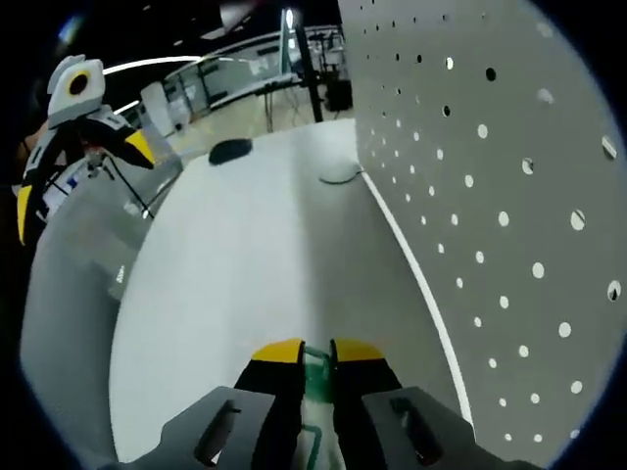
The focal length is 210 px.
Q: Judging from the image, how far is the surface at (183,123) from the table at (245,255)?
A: 635.0 centimetres.
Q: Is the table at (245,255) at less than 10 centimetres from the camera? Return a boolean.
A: False
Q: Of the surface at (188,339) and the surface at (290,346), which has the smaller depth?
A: The surface at (290,346).
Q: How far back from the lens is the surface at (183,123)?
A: 419.2 centimetres.
